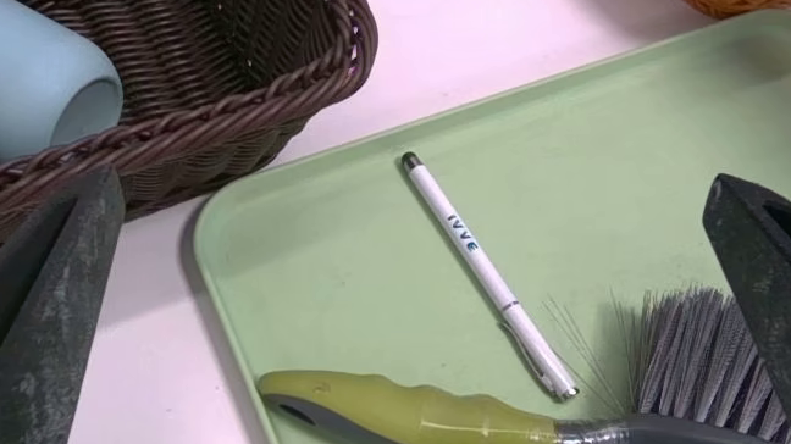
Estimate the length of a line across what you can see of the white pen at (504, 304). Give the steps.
Physical size: about 13.7 cm
Opposite edges: (401, 158), (570, 398)
Size in pixels = sqrt((570 - 401)^2 + (398 - 158)^2) = 294 px
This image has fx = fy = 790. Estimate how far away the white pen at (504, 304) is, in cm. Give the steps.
Depth = focal length * physical size / size in pixels = 790 * 13.7 / 294 = 36.8 cm
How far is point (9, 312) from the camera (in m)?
0.090
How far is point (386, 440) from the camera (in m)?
0.300
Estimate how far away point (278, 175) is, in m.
0.375
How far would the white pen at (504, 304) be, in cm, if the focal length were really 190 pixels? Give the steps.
Depth = focal length * physical size / size in pixels = 190 * 13.7 / 294 = 8.9 cm
